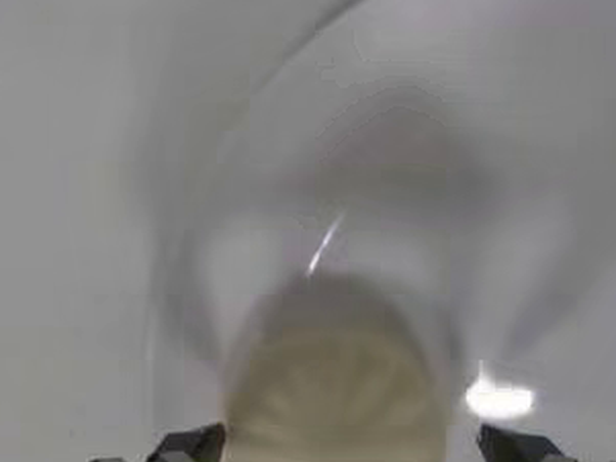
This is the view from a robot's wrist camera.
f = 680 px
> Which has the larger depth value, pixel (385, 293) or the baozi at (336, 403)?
I'd go with pixel (385, 293).
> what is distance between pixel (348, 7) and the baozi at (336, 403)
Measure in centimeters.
Best guess: 14.5 centimeters.
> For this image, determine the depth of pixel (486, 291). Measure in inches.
Around 9.9 inches.
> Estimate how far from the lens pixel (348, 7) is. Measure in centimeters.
Maybe 25.8 centimeters.
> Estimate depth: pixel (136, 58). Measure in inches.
Around 10.4 inches.
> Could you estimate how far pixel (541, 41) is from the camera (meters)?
Around 0.240 meters.
